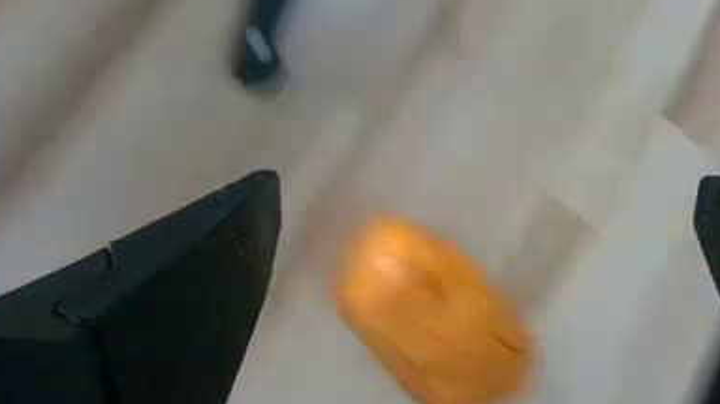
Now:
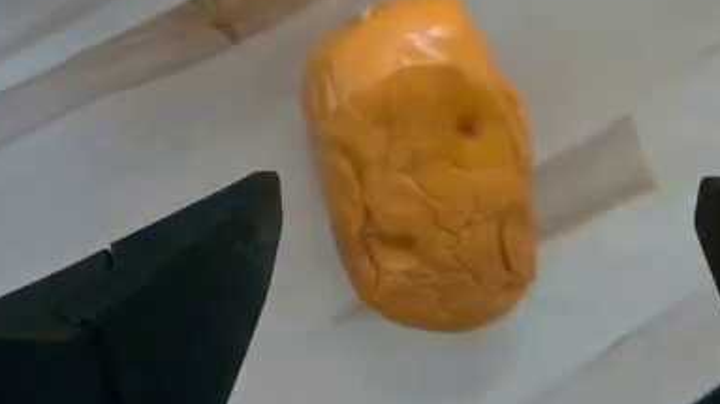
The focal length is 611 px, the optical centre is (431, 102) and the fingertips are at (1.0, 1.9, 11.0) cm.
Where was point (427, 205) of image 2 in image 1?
[440, 343]
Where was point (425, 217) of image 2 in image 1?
[442, 350]
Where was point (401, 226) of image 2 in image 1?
[432, 362]
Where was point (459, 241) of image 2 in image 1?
[469, 350]
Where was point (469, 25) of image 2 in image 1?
[406, 231]
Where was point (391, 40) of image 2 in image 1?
[370, 269]
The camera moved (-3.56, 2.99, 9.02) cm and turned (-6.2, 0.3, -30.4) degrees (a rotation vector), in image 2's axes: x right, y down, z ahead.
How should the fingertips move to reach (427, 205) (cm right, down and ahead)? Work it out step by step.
In image 1: (440, 343)
Lens distortion: small
Without the rotation = (440, 343) rotated by (6.2, -0.3, 30.4) degrees = (334, 244)
Disparity in x = 334 - 427 = -93 px
Pixels from centre = 334 - 431 = -97 px
Depth = (focal length * move right - pixels from centre * move ahead) / disparity = (611 * (-3.56) - (-97) * 9.02) / (-93) = (-2175.16 - (-874.94)) / (-93) = -1300.22 / (-93) = 14.0 cm
Right of the camera = (x - centre x) * depth / focal length = (427 - 431) * 14.0 / 611 = -0.1 cm
Down from the camera = (y - centre y) * depth / focal length = (205 - 102) * 14.0 / 611 = 2.4 cm
From the fingertips = (right, down, depth) - fingertips = (-0.1, 2.4, 14.0) - (1.0, 1.9, 11.0) = (-1.1, 0.5, 3.0) cm
Would the fingertips close on that exact spot? no
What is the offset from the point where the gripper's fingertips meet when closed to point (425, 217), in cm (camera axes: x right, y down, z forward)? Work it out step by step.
In image 1: (442, 350)
Lens distortion: small
Without the rotation = (442, 350) rotated by (6.2, -0.3, 30.4) degrees = (333, 251)
Disparity in x = 333 - 425 = -92 px
Pixels from centre = 333 - 431 = -98 px
Depth = (focal length * move right - pixels from centre * move ahead) / disparity = (611 * (-3.56) - (-98) * 9.02) / (-92) = (-2175.16 - (-883.96)) / (-92) = -1291.2 / (-92) = 14.0 cm
Right of the camera = (x - centre x) * depth / focal length = (425 - 431) * 14.0 / 611 = -0.1 cm
Down from the camera = (y - centre y) * depth / focal length = (217 - 102) * 14.0 / 611 = 2.6 cm
From the fingertips = (right, down, depth) - fingertips = (-0.1, 2.6, 14.0) - (1.0, 1.9, 11.0) = (-1.1, 0.7, 3.0) cm
Would the fingertips close on that exact spot? no
